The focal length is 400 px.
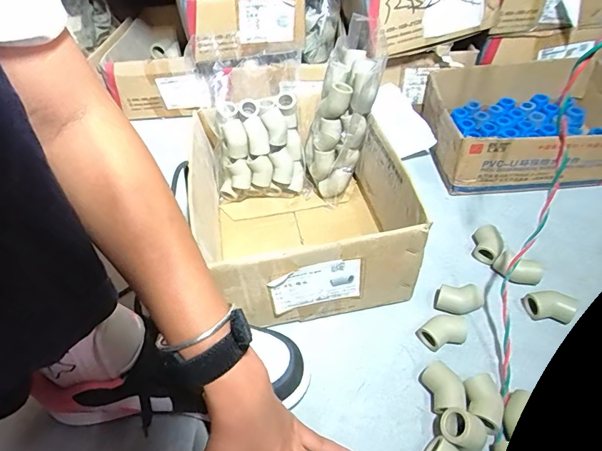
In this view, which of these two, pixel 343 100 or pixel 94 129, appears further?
pixel 343 100

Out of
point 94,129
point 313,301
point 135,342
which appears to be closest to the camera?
point 94,129

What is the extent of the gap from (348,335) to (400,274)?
0.305ft

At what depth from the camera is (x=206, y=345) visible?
264mm

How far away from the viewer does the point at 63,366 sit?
29.9 centimetres

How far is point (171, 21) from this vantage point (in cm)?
91.9

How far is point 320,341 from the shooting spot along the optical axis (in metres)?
0.44

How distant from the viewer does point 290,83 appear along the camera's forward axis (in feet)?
2.20

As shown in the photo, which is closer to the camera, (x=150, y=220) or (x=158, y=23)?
(x=150, y=220)

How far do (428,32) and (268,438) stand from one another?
1.952ft

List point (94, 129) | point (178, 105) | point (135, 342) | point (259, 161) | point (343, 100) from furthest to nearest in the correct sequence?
point (178, 105) → point (259, 161) → point (343, 100) → point (135, 342) → point (94, 129)

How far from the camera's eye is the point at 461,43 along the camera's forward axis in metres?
0.64

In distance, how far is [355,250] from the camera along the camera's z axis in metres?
0.37

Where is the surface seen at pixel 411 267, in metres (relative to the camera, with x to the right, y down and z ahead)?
(0.114, 0.043, 0.413)

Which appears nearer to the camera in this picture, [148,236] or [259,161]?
[148,236]

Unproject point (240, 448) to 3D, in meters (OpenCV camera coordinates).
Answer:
(-0.041, 0.151, 0.271)

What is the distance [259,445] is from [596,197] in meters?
0.59

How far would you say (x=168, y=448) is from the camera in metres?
0.37

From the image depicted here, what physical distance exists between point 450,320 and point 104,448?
363mm

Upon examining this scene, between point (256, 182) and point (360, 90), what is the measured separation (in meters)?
0.19

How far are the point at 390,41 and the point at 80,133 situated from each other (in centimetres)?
53.0

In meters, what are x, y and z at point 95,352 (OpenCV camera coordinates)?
(-0.156, 0.096, 0.303)

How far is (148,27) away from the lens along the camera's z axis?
93.1 cm
